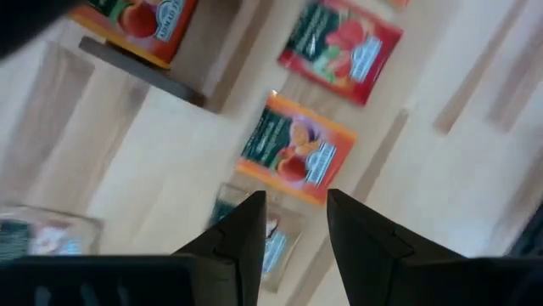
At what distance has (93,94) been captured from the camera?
0.682ft

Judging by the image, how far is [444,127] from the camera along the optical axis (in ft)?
0.721

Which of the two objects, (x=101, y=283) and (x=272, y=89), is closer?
(x=101, y=283)

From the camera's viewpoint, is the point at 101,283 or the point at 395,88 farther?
the point at 395,88

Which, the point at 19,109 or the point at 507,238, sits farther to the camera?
the point at 507,238

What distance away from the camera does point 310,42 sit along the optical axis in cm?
20.9

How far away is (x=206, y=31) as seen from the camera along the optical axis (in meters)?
0.205

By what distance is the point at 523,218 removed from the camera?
9.02 inches

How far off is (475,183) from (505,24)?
128mm

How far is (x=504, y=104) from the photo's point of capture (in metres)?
0.220

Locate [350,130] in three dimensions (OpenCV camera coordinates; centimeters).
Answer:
(6.1, -2.0, 21.7)

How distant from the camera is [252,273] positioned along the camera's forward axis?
0.075 metres

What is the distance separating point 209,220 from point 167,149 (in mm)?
65

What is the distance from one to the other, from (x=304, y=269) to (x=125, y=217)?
15.0 centimetres

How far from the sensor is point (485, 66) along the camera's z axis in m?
0.217

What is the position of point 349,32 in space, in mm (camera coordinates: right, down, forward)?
(59, -94, 209)

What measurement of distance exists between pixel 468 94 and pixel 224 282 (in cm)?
24.7
